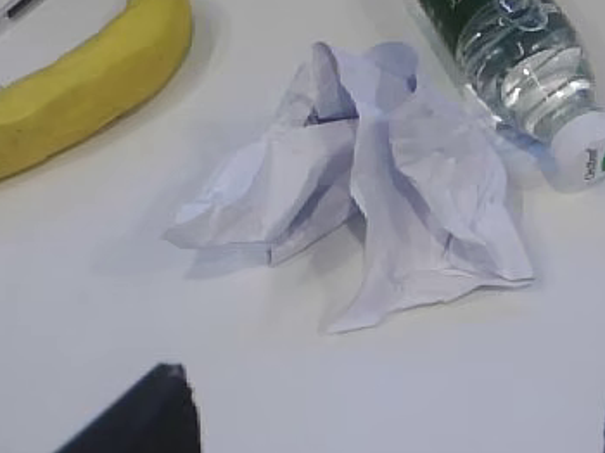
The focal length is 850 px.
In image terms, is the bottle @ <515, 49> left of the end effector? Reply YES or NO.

NO

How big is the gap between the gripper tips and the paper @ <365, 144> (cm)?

24.5 centimetres

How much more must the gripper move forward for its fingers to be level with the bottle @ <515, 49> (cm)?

30.9 centimetres

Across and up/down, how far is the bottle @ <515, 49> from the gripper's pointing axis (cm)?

6.4 centimetres to the right, 2.8 centimetres down

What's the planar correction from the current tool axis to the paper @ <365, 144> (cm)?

0.9 centimetres to the left, 5.1 centimetres down

